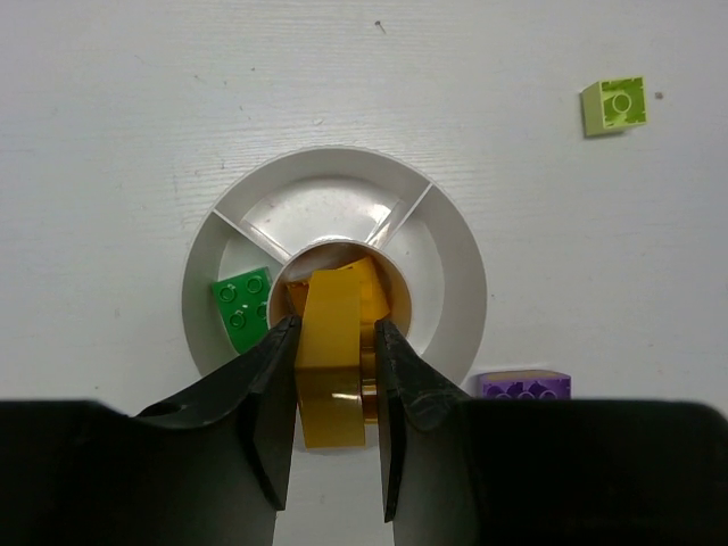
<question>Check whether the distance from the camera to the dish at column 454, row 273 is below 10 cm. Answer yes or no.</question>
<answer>no</answer>
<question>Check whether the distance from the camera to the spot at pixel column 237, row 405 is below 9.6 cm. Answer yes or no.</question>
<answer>yes</answer>
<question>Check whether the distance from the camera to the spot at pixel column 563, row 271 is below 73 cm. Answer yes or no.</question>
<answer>yes</answer>
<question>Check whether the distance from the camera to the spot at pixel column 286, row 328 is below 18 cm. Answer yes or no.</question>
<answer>yes</answer>
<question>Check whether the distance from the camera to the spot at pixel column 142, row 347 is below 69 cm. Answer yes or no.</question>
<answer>yes</answer>
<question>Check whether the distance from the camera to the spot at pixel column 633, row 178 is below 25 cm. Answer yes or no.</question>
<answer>no</answer>
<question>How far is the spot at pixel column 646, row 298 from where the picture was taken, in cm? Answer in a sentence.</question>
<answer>I'd say 32.7 cm.</answer>
